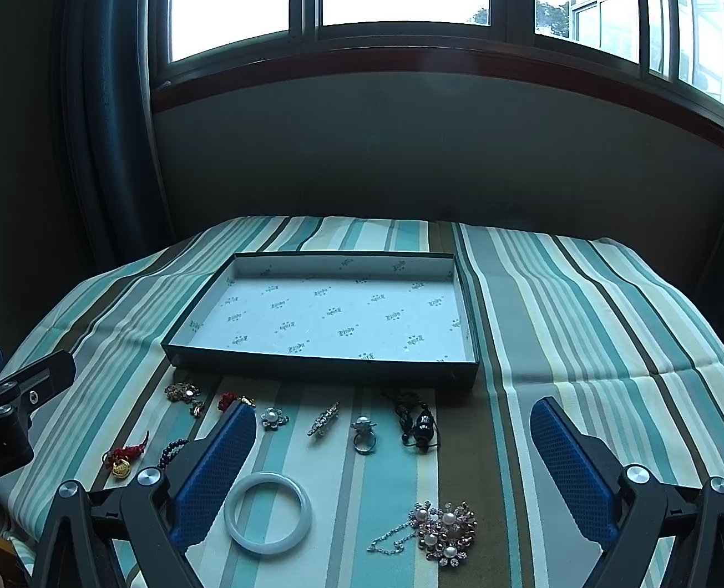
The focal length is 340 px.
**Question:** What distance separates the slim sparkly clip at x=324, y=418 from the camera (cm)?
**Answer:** Somewhere near 27.7 cm.

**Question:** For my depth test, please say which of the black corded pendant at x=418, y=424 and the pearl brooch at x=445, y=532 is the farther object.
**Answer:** Probably the black corded pendant.

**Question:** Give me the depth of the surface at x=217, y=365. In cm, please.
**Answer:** About 32.4 cm from the camera.

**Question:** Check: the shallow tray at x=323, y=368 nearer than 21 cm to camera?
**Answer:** no

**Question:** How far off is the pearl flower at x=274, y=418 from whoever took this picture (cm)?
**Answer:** 28.5 cm from the camera.

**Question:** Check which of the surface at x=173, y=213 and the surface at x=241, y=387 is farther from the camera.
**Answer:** The surface at x=173, y=213 sits farther back.

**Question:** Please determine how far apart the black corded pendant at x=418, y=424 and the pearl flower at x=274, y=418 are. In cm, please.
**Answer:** 12.8 cm or so.

